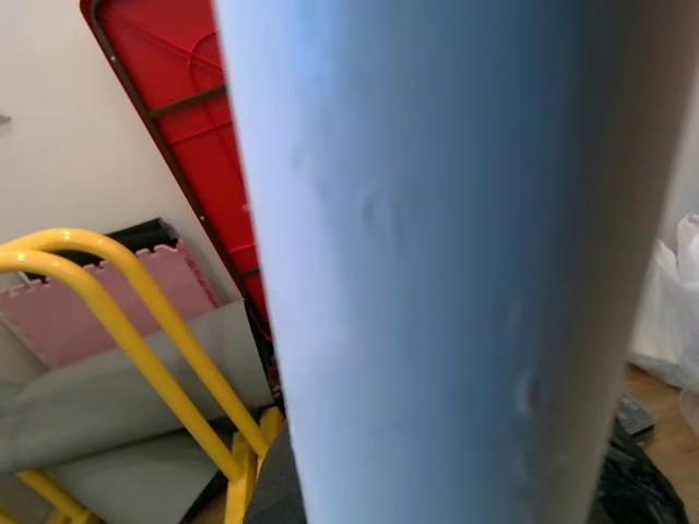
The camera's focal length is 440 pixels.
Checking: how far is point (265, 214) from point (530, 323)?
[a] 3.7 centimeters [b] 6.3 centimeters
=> [a] 3.7 centimeters
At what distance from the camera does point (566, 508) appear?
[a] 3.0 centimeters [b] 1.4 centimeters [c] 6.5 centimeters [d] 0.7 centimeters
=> [c] 6.5 centimeters
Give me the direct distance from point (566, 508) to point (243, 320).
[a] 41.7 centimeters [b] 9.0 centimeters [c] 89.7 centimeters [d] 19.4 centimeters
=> [c] 89.7 centimeters
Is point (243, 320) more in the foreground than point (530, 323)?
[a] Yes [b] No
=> [b] No
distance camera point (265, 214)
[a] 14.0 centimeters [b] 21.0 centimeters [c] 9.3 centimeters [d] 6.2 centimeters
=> [d] 6.2 centimeters
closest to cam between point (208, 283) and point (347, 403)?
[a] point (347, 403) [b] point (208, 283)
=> [a] point (347, 403)
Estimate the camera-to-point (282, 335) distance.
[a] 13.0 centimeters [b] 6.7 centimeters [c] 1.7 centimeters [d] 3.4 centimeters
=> [b] 6.7 centimeters
